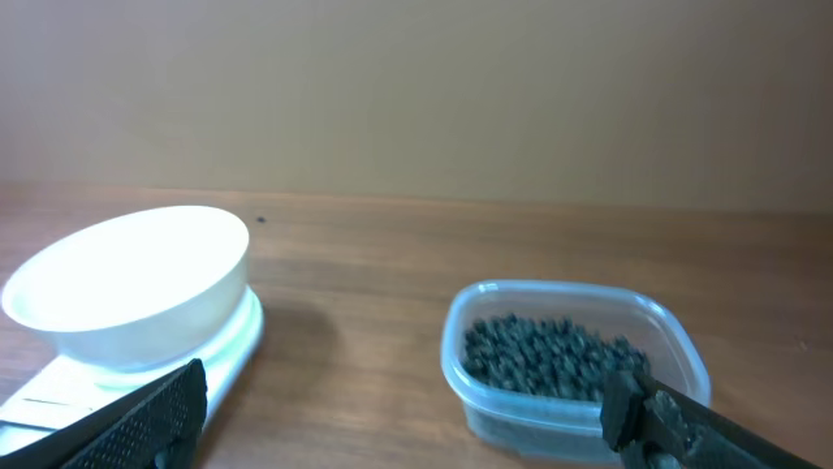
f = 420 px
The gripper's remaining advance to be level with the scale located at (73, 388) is 16.8cm.
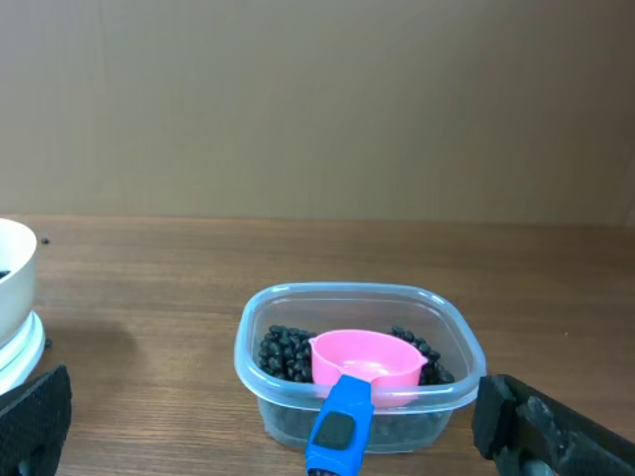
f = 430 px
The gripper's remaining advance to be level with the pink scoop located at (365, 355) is 16.5cm.
